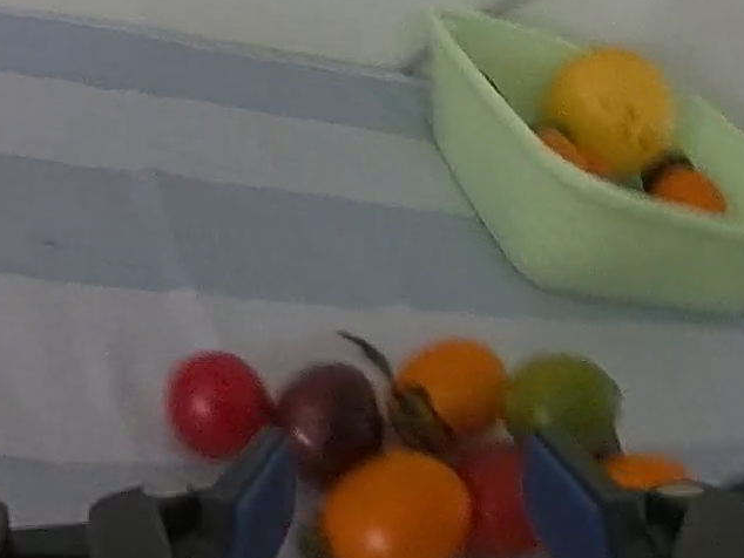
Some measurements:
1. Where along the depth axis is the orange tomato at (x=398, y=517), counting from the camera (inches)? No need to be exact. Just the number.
7
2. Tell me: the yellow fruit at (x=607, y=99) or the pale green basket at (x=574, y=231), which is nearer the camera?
pale green basket
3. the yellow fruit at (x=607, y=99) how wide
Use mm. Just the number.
64
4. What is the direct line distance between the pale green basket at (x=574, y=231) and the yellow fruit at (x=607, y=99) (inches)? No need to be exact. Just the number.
5
